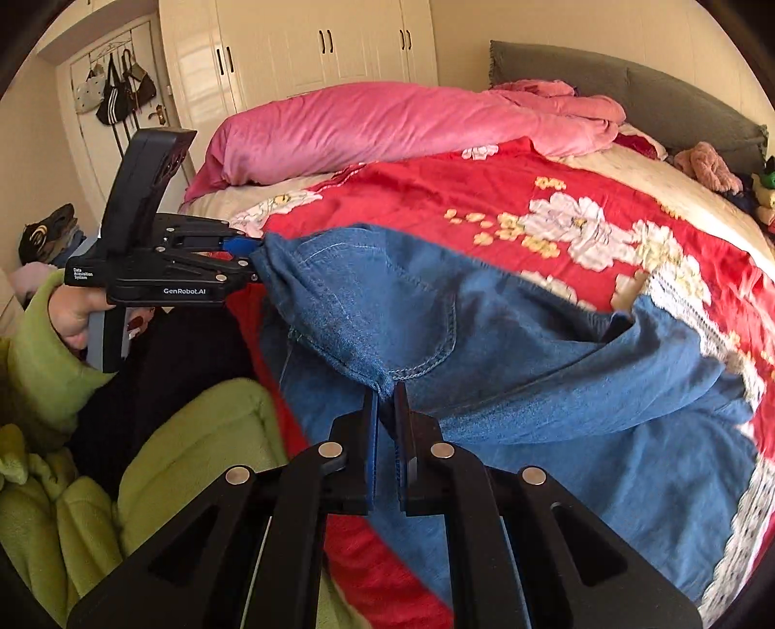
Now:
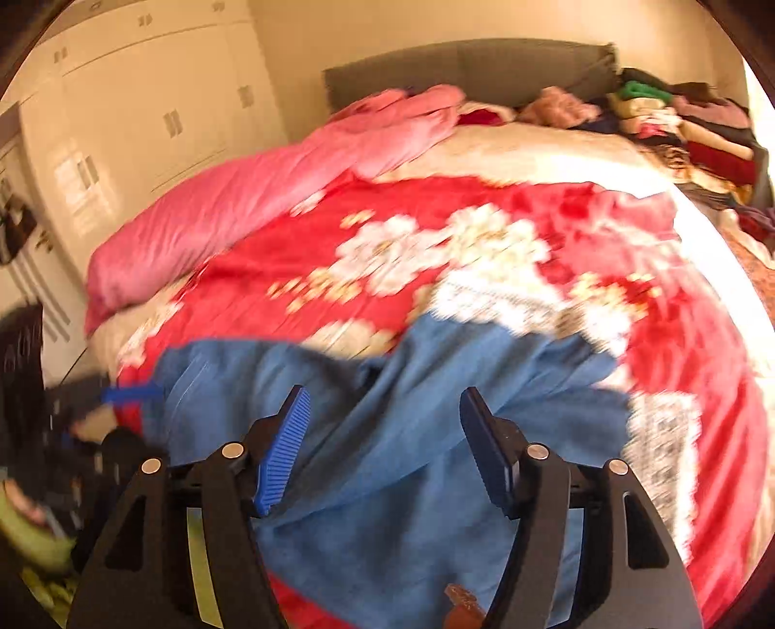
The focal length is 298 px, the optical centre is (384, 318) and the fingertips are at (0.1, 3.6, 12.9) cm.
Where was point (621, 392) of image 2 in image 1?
[753, 445]
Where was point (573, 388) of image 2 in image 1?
[725, 418]
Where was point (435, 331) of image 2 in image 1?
[656, 314]
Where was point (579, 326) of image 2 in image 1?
[741, 370]
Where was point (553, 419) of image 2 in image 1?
[710, 437]
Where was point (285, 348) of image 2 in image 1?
[499, 275]
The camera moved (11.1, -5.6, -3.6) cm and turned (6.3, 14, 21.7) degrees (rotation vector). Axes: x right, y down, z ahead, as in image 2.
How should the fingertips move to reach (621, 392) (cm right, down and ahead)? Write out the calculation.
Same point in image 1: (753, 445)
Lens distortion: too large to triangulate
Depth ≈ 16.4 cm
Right of the camera ≈ 17.7 cm
Down from the camera ≈ 5.6 cm
From the fingertips = (right, down, depth) − fingertips = (17.7, 5.6, 16.4) − (0.1, 3.6, 12.9) = (17.6, 2.0, 3.5) cm
Would closing now pinch that exact spot? no
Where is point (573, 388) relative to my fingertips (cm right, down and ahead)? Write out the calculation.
Same point in image 1: (725, 418)
Lens distortion: too large to triangulate
Depth ≈ 18.2 cm
Right of the camera ≈ 13.8 cm
Down from the camera ≈ 5.2 cm
From the fingertips = (right, down, depth) − fingertips = (13.8, 5.2, 18.2) − (0.1, 3.6, 12.9) = (13.7, 1.6, 5.3) cm
Would closing now pinch that exact spot? no
